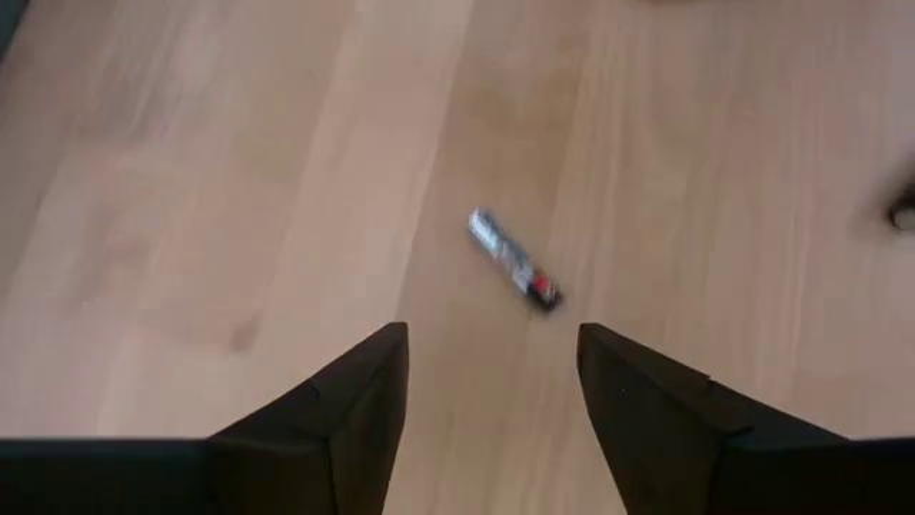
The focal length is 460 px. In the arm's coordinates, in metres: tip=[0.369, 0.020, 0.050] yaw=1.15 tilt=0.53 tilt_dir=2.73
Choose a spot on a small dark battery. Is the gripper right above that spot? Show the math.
Small dark battery: pixel (532, 281)
Going straight down, the gripper lands at: (491, 345)
Error right in the image ≈ 0.014 m
Error up in the image ≈ 0.022 m
Image right, in the arm's axes = (cos(yaw), sin(yaw)) = (cos(1.15), sin(1.15)) = (0.408, 0.913)
Image up, in the arm's axes = (-sin(yaw), cos(yaw)) = (-0.913, 0.408)
Move = error right × image right + error up × image up = 0.014 × (0.408, 0.913) + 0.022 × (-0.913, 0.408) = (-0.014, 0.022) m
Goal = tip + move = (0.369, 0.020) + (-0.014, 0.022) = (0.355, 0.042) m
Distance to move = √((-0.014)² + 0.022²) = 0.026 m
Lined up (within 0.02 m)? 0.026 ≥ 0.02, so no
